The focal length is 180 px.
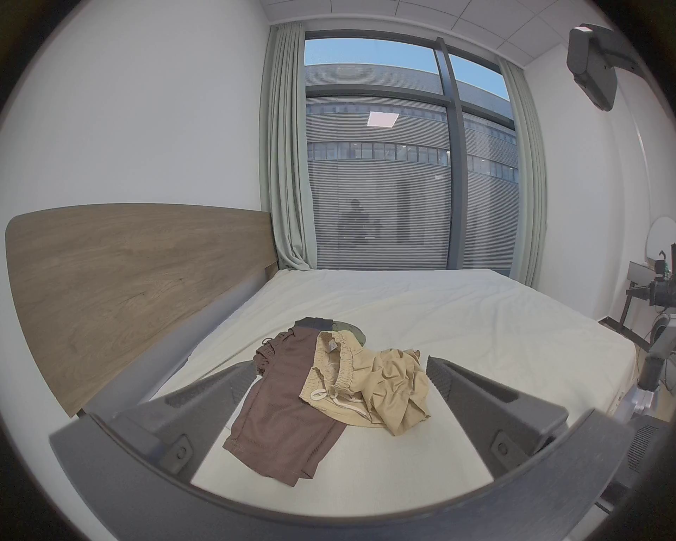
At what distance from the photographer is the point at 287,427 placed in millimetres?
278

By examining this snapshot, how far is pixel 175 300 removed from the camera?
18.18 inches

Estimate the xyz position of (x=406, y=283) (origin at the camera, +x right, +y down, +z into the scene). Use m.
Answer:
(0.447, 0.079, 1.132)

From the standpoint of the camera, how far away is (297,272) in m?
1.37

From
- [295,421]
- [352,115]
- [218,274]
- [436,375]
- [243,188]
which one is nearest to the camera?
[436,375]

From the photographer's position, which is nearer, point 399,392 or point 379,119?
point 399,392

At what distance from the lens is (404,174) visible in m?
1.42

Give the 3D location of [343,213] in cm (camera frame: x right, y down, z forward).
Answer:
(5.4, -49.4, 151.1)

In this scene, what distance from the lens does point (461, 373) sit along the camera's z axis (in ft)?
0.21

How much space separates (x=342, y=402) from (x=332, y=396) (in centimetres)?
3.0

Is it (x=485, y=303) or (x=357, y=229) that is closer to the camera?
(x=485, y=303)

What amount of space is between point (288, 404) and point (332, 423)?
3.99 inches

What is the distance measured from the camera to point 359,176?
1.43 metres

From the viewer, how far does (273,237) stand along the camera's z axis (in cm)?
134.8

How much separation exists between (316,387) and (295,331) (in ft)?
0.72

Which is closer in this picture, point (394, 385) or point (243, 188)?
point (394, 385)

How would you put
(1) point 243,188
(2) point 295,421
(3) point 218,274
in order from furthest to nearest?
(1) point 243,188, (3) point 218,274, (2) point 295,421

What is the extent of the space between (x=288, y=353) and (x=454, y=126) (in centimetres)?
210.1

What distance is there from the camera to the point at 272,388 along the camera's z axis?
34.1 centimetres

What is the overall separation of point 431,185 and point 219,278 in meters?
1.75

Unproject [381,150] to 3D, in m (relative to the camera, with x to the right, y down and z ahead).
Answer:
(0.377, -1.036, 1.363)

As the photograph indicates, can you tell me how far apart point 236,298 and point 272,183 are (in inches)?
33.99

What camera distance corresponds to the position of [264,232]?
1214mm
